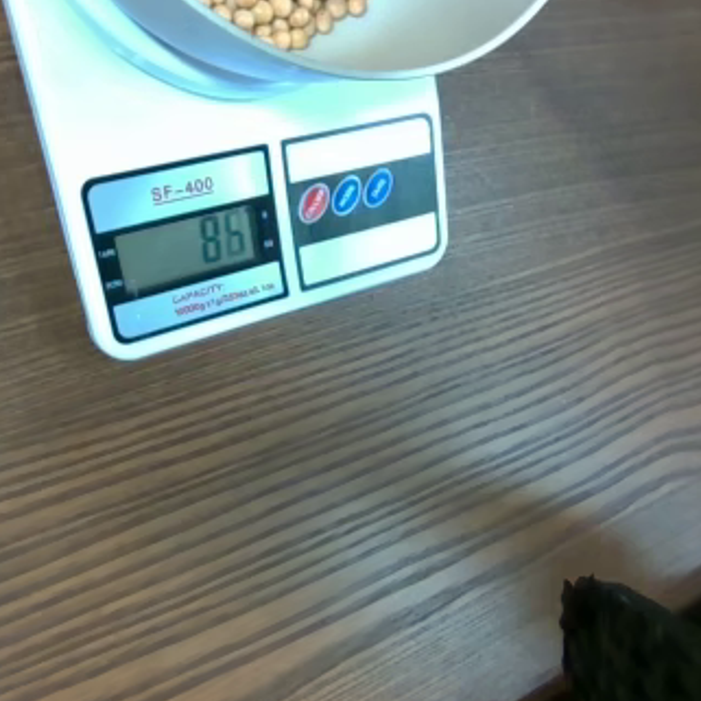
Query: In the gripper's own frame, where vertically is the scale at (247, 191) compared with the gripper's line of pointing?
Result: Up: 1.6 centimetres
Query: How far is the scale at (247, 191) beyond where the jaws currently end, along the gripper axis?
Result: About 17.8 centimetres
